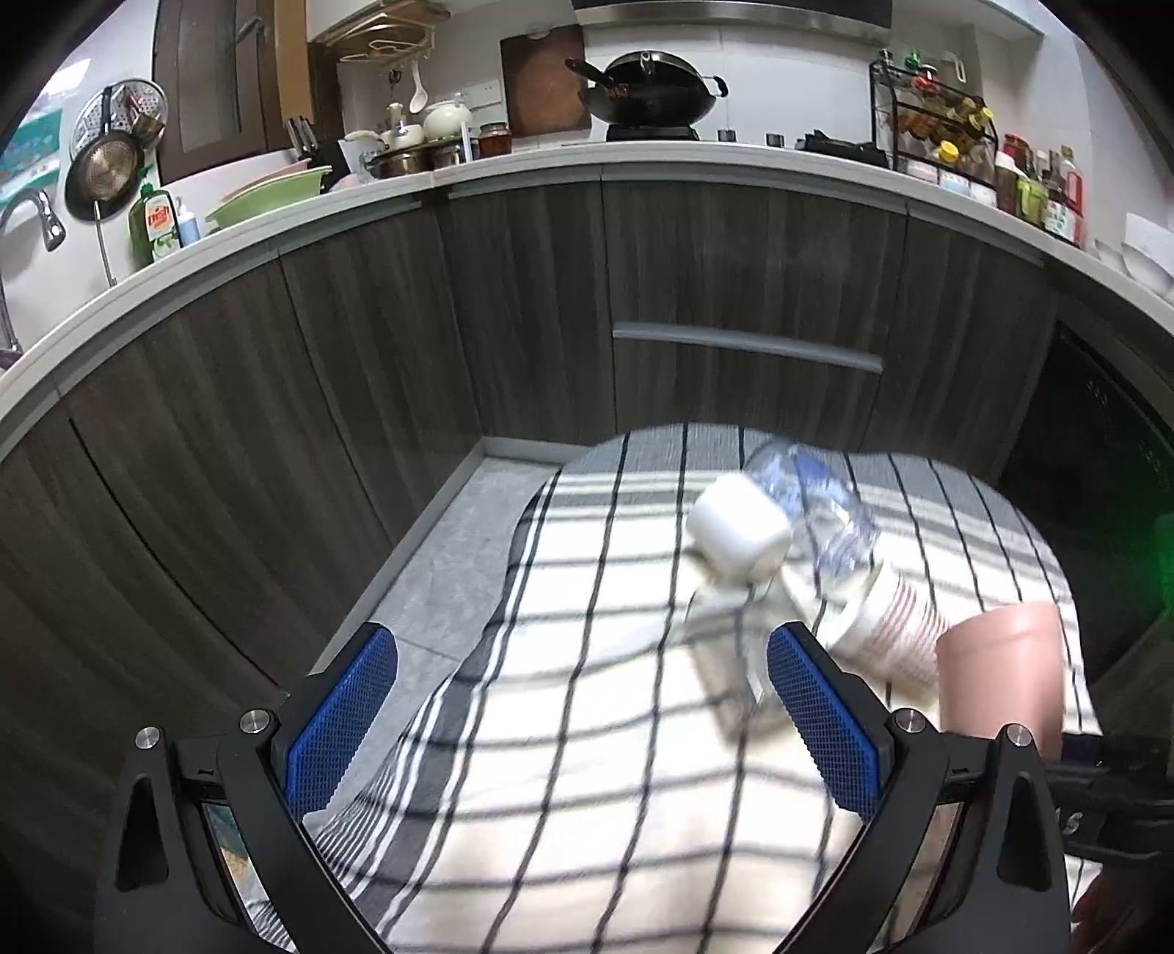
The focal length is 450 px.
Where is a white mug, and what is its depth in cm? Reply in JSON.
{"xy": [742, 533], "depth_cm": 31.0}
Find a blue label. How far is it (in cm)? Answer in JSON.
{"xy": [816, 508], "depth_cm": 31.5}
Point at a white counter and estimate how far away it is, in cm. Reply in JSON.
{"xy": [513, 164], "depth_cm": 71.2}
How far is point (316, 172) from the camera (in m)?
0.722
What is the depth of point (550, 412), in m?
1.137
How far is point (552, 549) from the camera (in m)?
0.387
